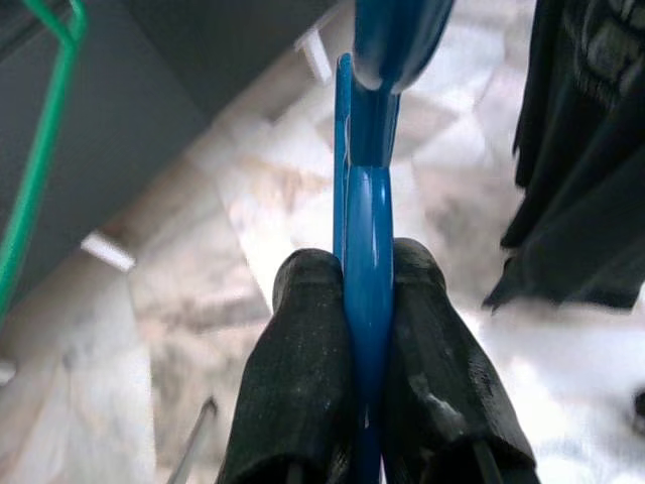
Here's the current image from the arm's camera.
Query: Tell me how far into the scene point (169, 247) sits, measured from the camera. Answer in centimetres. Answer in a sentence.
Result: The distance from the camera to point (169, 247) is 102.9 cm.
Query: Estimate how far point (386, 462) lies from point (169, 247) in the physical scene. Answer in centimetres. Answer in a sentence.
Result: The distance separating point (169, 247) and point (386, 462) is roughly 104.6 cm.
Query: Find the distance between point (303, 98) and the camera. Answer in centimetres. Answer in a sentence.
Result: Seen from the camera, point (303, 98) lies at a depth of 113.8 cm.
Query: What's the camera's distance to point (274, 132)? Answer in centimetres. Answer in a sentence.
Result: The estimated depth of point (274, 132) from the camera is 111.2 cm.
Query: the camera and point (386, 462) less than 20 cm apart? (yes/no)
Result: yes
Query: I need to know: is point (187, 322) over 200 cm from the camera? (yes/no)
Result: no
